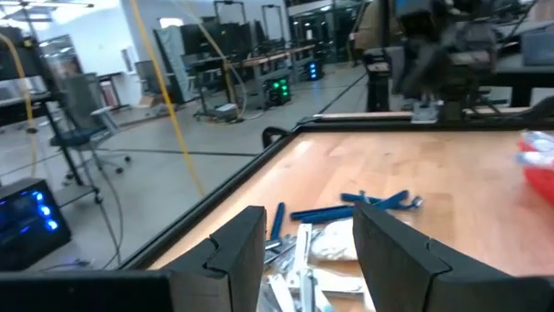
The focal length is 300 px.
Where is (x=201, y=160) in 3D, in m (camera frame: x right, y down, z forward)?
(-0.779, 0.048, 3.056)

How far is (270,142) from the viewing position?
760 millimetres

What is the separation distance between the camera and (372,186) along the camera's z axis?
18.53 inches

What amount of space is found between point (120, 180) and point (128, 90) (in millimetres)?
2804

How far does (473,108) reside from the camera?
618mm

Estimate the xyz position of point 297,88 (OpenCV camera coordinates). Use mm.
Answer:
(347, -1163, 5115)

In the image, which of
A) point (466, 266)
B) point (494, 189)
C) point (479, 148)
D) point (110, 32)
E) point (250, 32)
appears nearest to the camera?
point (466, 266)

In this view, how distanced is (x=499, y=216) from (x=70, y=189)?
10.125ft

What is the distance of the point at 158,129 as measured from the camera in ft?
15.101

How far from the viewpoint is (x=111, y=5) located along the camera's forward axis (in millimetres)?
4743

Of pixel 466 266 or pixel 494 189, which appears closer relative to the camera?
pixel 466 266

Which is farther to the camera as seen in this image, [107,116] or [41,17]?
[41,17]

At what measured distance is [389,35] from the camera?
115.8cm

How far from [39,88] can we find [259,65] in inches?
110.63

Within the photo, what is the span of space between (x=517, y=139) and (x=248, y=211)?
2.090 ft

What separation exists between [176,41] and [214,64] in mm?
843

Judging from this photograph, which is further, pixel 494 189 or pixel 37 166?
pixel 37 166

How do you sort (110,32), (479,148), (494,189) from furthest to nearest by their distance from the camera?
(110,32) > (479,148) > (494,189)

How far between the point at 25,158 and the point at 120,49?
2362mm

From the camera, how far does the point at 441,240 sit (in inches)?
13.07

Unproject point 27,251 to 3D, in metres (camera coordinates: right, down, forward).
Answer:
(-1.581, 0.606, 1.863)

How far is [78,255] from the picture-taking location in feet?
6.161

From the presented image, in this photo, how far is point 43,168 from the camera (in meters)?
3.230
